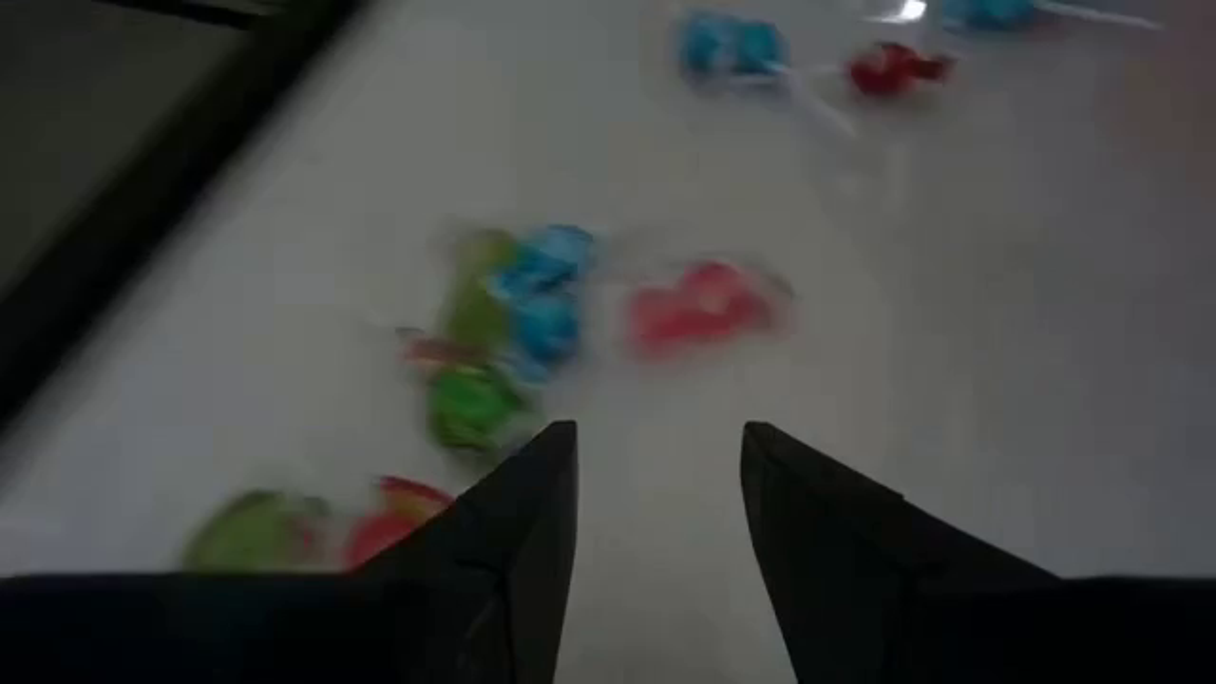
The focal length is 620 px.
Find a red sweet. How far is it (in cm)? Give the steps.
Position in the image: (702, 310)
Endpoints: (629, 324), (757, 287)
Apparent size = sqrt((757 - 629)^2 + (324 - 287)^2) = 133 px
Physical size ≈ 4.6 cm
Depth = focal length * physical size / apparent size = 620 * 4.6 / 133 = 21.4 cm
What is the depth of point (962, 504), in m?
0.176
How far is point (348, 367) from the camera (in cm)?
20.3
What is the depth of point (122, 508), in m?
0.181
